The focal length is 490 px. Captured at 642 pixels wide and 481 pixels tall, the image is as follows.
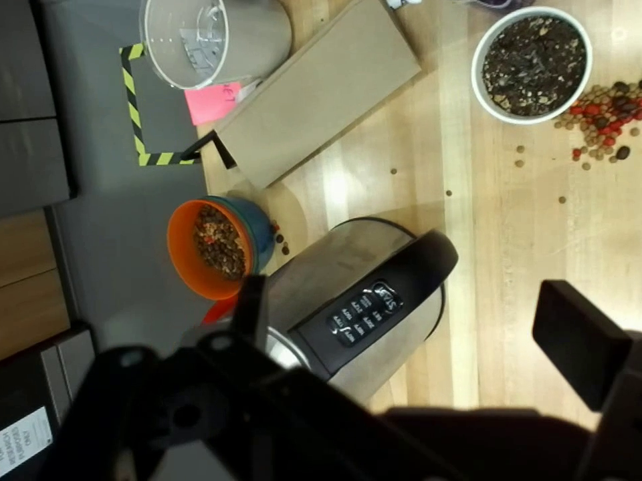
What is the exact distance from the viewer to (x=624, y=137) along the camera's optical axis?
0.388 m

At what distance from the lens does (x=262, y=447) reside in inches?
3.72

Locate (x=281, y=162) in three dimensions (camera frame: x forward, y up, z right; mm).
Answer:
(526, 85, -42)

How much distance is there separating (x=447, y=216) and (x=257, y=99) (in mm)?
227

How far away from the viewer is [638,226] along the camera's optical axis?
401 millimetres

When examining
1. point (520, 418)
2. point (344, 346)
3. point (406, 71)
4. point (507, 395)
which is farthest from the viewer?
point (507, 395)

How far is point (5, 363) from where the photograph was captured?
2095mm

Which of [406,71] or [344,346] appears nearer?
[344,346]

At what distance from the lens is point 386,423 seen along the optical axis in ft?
0.272

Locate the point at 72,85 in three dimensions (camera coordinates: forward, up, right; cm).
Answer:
(209.2, 66.5, -106.6)

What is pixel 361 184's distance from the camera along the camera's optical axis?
0.515 meters

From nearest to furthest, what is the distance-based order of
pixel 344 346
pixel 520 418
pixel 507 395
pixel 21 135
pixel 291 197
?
pixel 520 418 < pixel 344 346 < pixel 507 395 < pixel 291 197 < pixel 21 135

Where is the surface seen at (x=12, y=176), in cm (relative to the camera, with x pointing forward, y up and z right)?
(199.3, 26.2, -126.4)

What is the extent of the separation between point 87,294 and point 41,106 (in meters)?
0.949

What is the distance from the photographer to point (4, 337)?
2.144 metres

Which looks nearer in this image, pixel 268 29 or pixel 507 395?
pixel 268 29

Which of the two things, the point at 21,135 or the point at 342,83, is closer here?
the point at 342,83

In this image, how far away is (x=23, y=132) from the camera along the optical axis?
2.014 metres

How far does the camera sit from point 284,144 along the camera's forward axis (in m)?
0.517

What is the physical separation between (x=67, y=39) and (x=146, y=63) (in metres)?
0.468

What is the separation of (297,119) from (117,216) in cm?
192.7

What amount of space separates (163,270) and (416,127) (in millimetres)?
1872

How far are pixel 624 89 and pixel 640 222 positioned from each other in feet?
0.350
